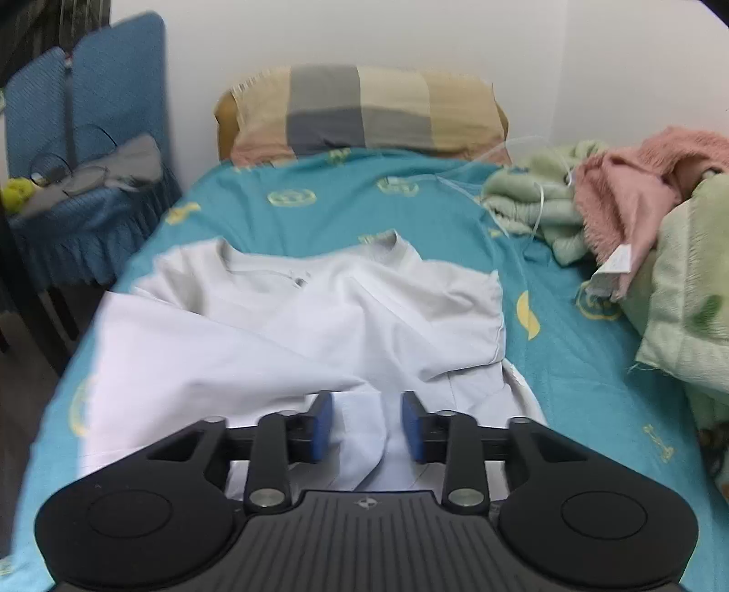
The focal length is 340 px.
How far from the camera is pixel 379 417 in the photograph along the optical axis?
0.16 meters

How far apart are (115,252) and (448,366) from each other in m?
0.83

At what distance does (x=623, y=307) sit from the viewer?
32.7 cm

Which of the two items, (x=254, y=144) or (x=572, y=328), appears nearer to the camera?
(x=572, y=328)

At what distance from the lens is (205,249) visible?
311mm

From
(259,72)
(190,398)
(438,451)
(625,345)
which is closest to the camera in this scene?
(438,451)

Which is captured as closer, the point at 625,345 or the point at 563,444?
the point at 563,444

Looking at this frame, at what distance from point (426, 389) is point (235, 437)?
0.413 feet

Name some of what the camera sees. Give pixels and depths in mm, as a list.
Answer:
- checked beige-and-grey pillow (369,114): 680 mm
- teal patterned bedsheet (570,364): 266 mm

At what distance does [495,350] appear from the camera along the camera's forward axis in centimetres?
22.3

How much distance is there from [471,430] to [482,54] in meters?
1.18

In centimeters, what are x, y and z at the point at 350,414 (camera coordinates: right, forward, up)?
(-0.9, 16.1, -4.7)

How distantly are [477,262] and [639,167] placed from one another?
29.0 cm

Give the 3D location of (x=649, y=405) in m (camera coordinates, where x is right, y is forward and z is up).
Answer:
(0.294, 0.256, -0.091)

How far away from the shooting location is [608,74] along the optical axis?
635mm

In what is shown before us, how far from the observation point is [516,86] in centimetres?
87.1

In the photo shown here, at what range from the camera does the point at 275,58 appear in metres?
0.76

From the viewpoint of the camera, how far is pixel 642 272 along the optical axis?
0.28 m
